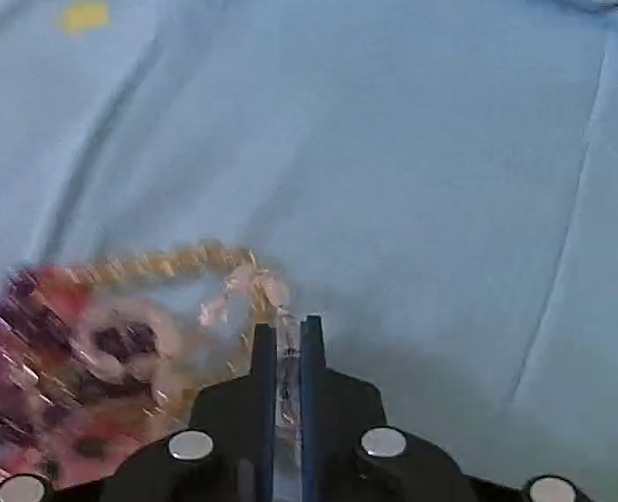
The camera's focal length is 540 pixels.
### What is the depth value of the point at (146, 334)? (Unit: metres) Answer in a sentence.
The range from the camera to the point at (146, 334) is 0.133 m.

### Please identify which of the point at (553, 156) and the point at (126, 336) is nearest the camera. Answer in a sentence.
The point at (553, 156) and the point at (126, 336) differ in depth, and the closer of them is the point at (126, 336).

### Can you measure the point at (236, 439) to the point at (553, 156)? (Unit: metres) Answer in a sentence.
The vector from the point at (236, 439) to the point at (553, 156) has a length of 0.131 m.

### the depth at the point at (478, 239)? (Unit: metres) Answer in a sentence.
The distance between the lens and the point at (478, 239) is 0.146 m.

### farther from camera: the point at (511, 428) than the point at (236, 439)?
Yes

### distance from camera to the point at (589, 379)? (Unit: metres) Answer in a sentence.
The camera sees the point at (589, 379) at a depth of 0.126 m.

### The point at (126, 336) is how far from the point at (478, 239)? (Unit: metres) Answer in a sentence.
Measured in 3D, the distance from the point at (478, 239) to the point at (126, 336) is 0.097 m.

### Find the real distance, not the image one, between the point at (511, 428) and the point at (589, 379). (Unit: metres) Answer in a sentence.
A string stretched from the point at (511, 428) to the point at (589, 379) would measure 0.026 m.

